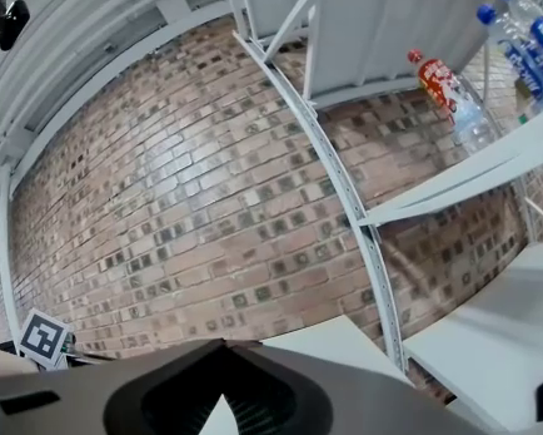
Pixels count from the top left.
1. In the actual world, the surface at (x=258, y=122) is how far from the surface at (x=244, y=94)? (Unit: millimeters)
Looks like 154 millimeters.
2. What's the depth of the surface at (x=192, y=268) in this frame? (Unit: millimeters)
It's 584 millimeters away.
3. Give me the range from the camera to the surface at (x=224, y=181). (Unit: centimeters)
The camera is 63.7 centimeters from the surface at (x=224, y=181).
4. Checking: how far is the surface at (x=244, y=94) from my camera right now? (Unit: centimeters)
Estimated at 70.2 centimeters.
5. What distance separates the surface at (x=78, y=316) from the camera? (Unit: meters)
Approximately 0.550 meters.
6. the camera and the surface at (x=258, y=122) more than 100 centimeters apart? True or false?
false
